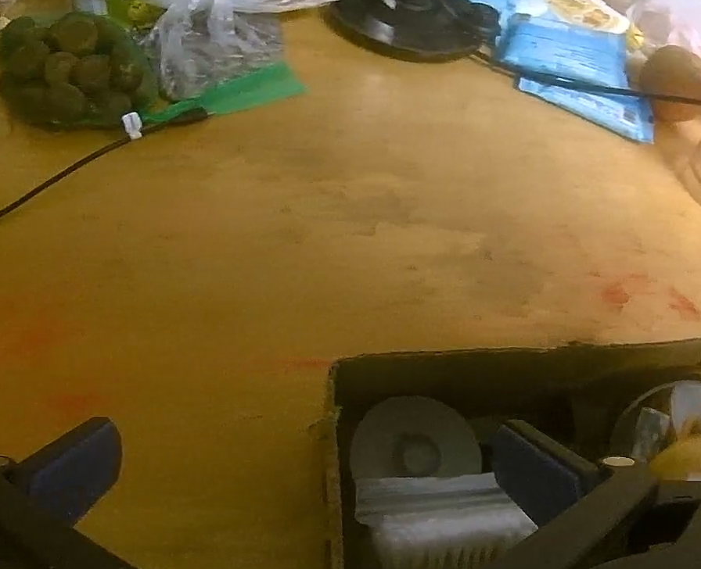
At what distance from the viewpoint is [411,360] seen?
23.6 centimetres

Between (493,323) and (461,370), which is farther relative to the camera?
(493,323)

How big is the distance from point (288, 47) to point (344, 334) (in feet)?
0.908

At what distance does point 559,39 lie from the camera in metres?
0.500

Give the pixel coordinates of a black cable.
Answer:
[1, 209]

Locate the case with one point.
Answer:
(689,463)

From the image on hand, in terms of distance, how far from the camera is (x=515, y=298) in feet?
1.173

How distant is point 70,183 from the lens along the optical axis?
0.368 metres

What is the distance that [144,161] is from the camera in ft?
1.264

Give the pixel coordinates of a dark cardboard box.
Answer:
[548,357]

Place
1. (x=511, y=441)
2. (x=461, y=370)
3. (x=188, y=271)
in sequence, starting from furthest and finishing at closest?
(x=188, y=271)
(x=461, y=370)
(x=511, y=441)

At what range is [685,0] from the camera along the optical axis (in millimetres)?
553

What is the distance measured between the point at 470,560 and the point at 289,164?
287mm

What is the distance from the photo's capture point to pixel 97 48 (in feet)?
1.291

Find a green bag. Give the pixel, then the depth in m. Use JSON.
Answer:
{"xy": [71, 72], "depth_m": 0.375}

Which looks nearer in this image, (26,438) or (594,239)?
(26,438)

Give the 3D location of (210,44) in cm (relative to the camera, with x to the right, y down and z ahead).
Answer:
(-10.7, -18.9, 41.9)

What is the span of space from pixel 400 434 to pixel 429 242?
6.32 inches

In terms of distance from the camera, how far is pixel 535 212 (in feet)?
1.314

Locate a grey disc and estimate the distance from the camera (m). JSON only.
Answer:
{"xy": [415, 443], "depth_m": 0.244}

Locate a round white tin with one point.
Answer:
(697,404)

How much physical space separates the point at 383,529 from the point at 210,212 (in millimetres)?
238

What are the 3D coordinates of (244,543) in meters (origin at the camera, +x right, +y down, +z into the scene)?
(-0.050, 0.125, 0.258)
